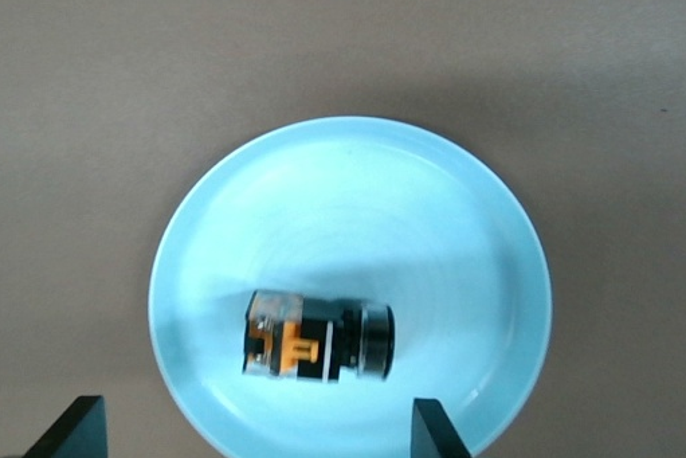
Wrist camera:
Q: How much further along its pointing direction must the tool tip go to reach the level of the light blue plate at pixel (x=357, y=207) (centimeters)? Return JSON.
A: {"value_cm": 8}
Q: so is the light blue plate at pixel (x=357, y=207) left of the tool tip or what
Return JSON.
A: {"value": false}
